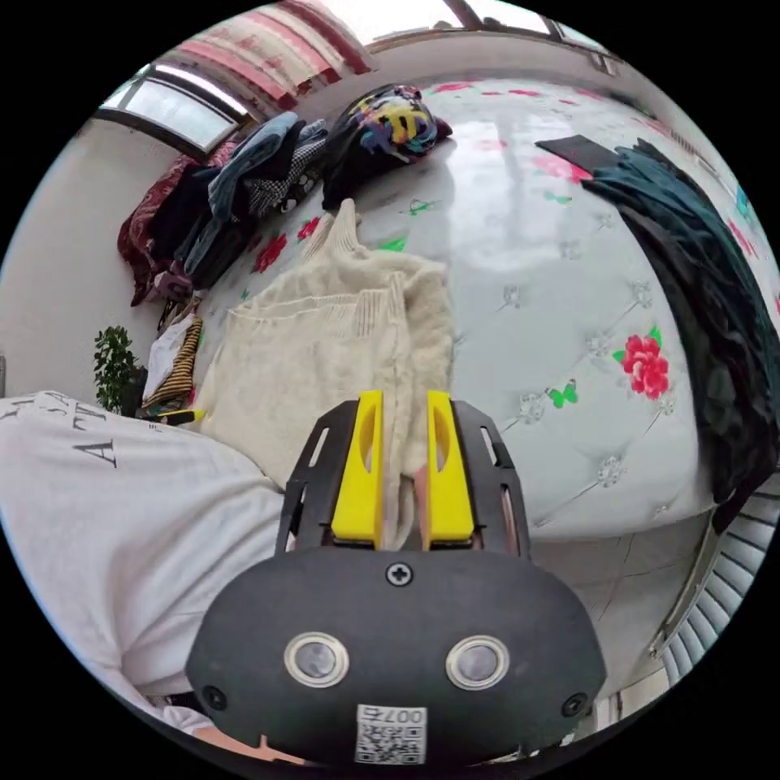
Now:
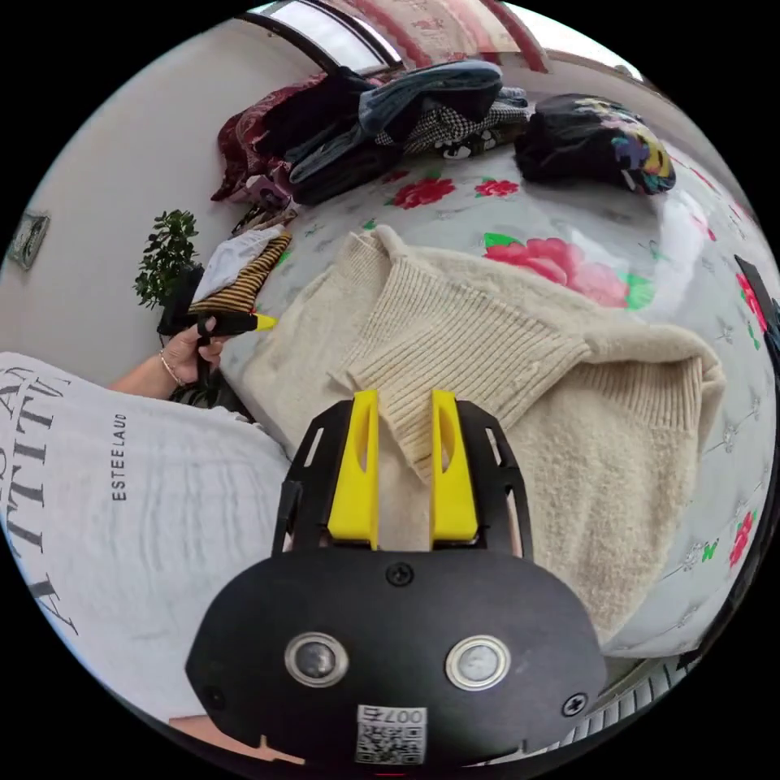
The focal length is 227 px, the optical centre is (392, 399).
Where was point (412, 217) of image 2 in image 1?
[265, 278]
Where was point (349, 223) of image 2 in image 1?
[233, 297]
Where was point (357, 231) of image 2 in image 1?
[235, 304]
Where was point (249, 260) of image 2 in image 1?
[177, 350]
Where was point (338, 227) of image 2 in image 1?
[227, 303]
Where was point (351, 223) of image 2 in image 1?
[234, 296]
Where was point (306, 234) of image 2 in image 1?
[210, 315]
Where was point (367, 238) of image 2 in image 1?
[239, 310]
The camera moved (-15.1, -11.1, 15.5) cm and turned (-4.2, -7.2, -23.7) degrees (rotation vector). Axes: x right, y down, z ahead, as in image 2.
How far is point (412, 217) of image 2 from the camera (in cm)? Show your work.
Same point in image 1: (265, 278)
Lens distortion: too large to triangulate
Depth by eye ≈ 35.0 cm
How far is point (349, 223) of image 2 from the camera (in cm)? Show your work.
Same point in image 1: (233, 297)
Lens distortion: too large to triangulate
Depth by eye ≈ 44.3 cm
